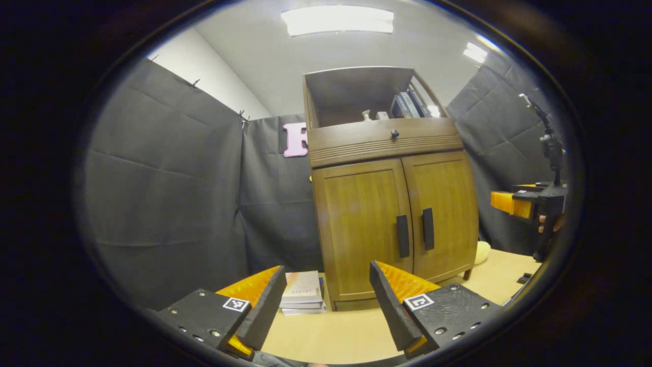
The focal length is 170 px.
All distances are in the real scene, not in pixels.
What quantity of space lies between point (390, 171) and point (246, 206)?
888 mm

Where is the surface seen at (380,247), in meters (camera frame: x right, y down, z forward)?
(0.144, 0.187, 0.388)

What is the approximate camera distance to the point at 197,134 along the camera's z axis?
725 mm

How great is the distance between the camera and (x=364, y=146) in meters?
0.429

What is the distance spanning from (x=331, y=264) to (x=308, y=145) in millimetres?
384

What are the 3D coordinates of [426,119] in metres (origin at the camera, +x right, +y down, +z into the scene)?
(0.321, -0.242, 0.410)

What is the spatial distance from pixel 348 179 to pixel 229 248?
32.47 inches

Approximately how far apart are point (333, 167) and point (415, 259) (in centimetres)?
37.8

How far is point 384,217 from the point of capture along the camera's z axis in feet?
1.306

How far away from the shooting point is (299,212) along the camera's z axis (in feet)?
3.169

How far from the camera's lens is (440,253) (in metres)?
0.356

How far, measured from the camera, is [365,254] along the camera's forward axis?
1.281 feet

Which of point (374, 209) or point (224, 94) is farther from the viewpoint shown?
point (224, 94)

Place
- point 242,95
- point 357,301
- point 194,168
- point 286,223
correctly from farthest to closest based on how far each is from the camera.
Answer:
1. point 242,95
2. point 286,223
3. point 194,168
4. point 357,301

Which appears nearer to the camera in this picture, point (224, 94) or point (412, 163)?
point (412, 163)

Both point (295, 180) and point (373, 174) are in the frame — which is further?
point (295, 180)

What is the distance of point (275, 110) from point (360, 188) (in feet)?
6.712

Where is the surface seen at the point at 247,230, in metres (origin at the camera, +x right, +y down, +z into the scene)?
(-0.496, 0.318, 0.918)

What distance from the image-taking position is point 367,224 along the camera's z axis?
15.78 inches

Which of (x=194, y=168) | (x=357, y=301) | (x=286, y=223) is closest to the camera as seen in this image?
(x=357, y=301)

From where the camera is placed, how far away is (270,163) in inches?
40.98

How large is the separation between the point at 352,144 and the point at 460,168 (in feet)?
1.176

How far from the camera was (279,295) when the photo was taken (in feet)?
0.347
